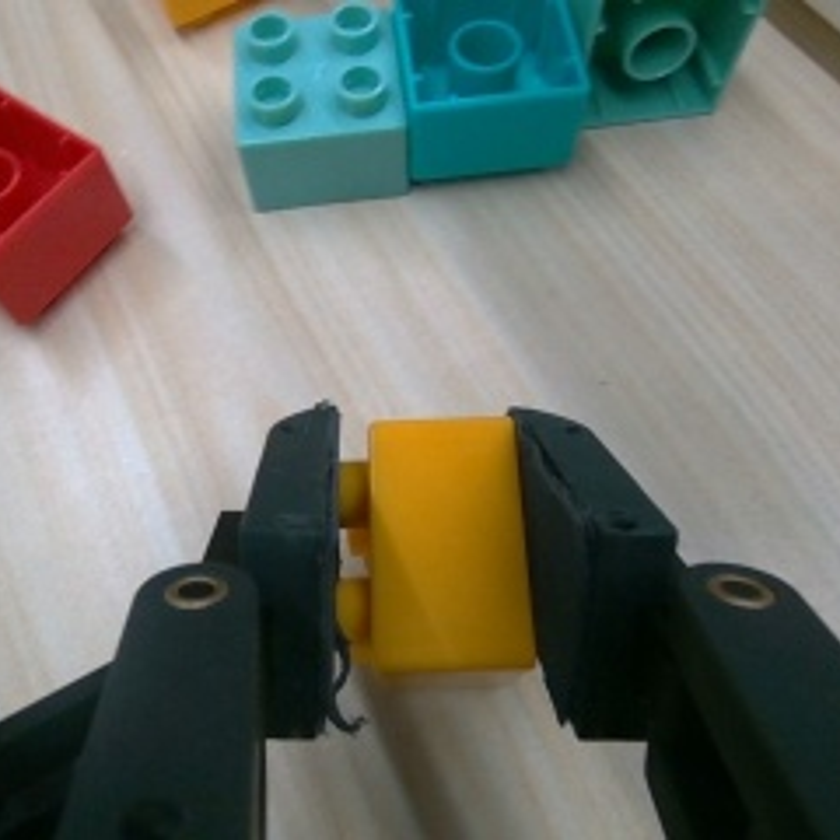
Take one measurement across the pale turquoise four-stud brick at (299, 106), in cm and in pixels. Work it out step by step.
Actual span: about 3.0 cm
Edges: (236, 114), (399, 95)
Apparent span = sqrt((399 - 236)^2 + (114 - 95)^2) = 164 px
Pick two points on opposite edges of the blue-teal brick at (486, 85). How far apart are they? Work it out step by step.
Actual span: about 3.2 cm
Edges: (409, 92), (587, 78)
Apparent span = sqrt((587 - 409)^2 + (92 - 78)^2) = 179 px
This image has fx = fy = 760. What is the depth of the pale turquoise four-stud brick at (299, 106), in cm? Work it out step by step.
Depth = focal length * actual span / apparent span = 760 * 3.0 / 164 = 13.9 cm
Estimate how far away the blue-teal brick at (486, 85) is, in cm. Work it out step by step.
Depth = focal length * actual span / apparent span = 760 * 3.2 / 179 = 13.6 cm
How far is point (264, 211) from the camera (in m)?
0.154
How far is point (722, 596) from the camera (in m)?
0.067
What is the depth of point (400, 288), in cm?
14.5
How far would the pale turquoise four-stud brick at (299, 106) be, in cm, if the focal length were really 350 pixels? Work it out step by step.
Depth = focal length * actual span / apparent span = 350 * 3.0 / 164 = 6.4 cm
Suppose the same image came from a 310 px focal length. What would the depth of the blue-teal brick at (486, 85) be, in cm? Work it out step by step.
Depth = focal length * actual span / apparent span = 310 * 3.2 / 179 = 5.5 cm
